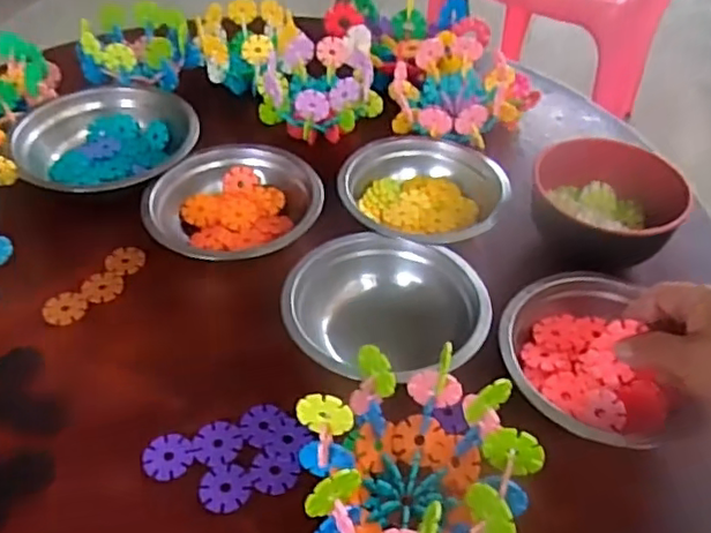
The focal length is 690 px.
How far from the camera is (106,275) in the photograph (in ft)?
1.801

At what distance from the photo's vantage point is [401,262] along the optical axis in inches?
20.22

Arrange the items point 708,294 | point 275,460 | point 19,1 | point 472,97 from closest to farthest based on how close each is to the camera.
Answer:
point 708,294 → point 275,460 → point 472,97 → point 19,1

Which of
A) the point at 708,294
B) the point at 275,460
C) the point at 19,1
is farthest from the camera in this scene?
the point at 19,1

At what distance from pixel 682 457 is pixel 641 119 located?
129.7 centimetres

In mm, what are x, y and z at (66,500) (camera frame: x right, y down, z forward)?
(-179, 145, 426)

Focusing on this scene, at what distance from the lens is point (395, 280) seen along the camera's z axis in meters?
0.513

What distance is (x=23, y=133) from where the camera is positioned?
61.0 centimetres

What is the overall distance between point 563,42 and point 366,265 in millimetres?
1507

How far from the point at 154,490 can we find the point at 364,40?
0.471m

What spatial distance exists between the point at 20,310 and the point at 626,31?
3.540 feet

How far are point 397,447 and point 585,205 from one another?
11.17 inches

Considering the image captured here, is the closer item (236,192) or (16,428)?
(16,428)

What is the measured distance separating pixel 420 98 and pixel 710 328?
386mm

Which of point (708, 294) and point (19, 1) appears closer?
point (708, 294)

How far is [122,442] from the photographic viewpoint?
452 mm

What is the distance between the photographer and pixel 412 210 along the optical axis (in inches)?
23.54

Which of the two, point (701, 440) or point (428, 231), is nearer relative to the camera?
point (701, 440)

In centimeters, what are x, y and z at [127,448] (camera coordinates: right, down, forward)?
(-14.9, 11.9, 44.8)

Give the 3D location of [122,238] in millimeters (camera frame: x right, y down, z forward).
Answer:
(-206, -25, 610)

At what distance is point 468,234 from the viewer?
0.567 m

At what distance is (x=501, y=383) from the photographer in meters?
0.375

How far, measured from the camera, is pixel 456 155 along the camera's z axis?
596 millimetres
